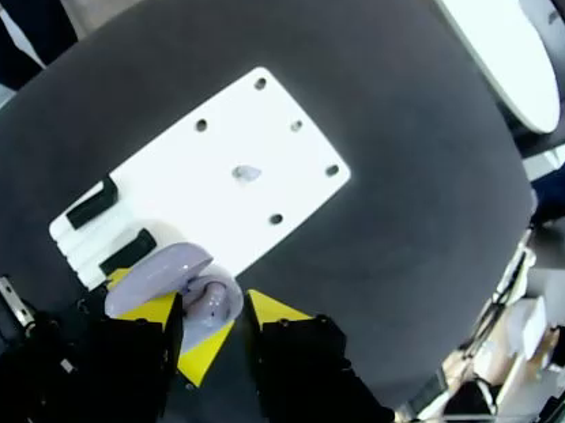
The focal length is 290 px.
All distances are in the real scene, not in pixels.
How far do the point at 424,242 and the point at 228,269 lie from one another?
0.793 feet

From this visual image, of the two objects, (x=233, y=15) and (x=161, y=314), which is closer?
(x=161, y=314)

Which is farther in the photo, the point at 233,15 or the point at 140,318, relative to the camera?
the point at 233,15

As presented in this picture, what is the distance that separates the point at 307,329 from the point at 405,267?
0.276 m

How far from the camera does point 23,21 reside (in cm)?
37.4

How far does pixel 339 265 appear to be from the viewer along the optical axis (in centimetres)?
30.5

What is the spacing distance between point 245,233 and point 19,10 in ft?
2.484

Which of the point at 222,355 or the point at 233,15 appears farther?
the point at 233,15

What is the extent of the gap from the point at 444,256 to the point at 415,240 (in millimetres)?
60

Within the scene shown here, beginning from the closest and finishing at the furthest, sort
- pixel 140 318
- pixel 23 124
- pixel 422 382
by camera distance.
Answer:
pixel 140 318 < pixel 23 124 < pixel 422 382

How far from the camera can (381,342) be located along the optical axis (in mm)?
316

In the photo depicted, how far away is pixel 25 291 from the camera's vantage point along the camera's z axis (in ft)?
0.711

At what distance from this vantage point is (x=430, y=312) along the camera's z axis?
33.5 cm

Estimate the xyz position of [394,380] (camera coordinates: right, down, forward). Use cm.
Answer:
(16.0, 22.4, 31.8)

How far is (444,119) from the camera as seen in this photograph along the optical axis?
14.02 inches

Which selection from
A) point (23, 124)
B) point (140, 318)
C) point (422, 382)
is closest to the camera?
point (140, 318)

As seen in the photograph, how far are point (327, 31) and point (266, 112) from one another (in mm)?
156

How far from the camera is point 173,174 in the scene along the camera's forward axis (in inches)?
10.42

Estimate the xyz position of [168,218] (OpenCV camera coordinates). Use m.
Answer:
(-0.109, 0.007, 0.261)

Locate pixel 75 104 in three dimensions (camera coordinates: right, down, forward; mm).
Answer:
(-227, -120, 245)

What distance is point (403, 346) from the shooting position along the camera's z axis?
12.72 inches

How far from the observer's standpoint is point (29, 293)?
0.717 feet

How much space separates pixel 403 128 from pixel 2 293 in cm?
41.8
